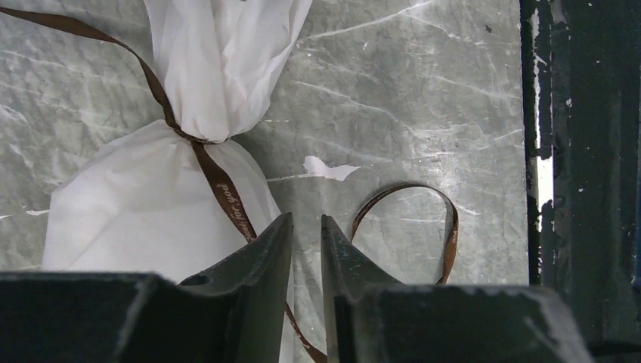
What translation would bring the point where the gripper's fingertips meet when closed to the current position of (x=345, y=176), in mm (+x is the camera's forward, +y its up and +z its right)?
(52, 22, 22)

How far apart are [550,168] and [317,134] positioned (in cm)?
14.5

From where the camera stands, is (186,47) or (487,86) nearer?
(186,47)

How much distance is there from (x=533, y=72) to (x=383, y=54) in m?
0.089

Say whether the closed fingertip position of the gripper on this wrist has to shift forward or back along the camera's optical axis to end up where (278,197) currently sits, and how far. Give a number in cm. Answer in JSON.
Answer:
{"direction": "forward", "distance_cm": 5.5}

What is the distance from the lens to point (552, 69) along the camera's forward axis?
189mm

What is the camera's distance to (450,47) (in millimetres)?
188

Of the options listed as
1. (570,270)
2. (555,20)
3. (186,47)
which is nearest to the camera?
(186,47)

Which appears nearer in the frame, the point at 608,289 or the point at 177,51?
the point at 177,51

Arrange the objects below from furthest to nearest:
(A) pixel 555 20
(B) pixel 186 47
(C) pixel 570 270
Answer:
1. (C) pixel 570 270
2. (A) pixel 555 20
3. (B) pixel 186 47

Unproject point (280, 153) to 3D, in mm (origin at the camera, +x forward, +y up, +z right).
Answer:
(200, 19, -24)

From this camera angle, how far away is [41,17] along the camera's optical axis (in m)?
0.188

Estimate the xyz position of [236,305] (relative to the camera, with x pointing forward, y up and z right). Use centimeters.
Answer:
(5.2, -1.9, -1.3)

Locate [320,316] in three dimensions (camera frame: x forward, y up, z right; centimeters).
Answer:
(21.8, -8.9, 0.0)

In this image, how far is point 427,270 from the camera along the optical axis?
21.2 centimetres

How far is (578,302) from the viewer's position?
0.212m

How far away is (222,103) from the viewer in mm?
156

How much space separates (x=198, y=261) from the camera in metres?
0.158

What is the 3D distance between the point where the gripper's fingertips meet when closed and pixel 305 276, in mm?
77

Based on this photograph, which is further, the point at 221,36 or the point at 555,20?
the point at 555,20

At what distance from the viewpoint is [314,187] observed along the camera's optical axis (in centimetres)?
20.3

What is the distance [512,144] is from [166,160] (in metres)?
0.195

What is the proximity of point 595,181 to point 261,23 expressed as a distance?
0.215 meters

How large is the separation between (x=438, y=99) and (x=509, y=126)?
4.7 cm

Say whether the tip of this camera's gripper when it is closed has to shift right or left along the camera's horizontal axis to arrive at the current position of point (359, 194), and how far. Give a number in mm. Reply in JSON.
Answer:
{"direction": "right", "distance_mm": 31}

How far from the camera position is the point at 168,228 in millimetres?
158

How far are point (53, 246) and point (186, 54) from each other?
0.358ft
